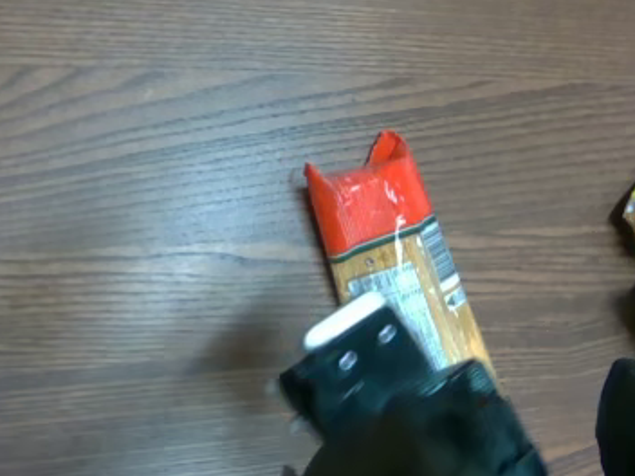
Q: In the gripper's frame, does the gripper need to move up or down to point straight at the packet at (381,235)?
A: down
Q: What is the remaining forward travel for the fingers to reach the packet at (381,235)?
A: 26.8 cm
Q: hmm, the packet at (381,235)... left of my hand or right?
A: right
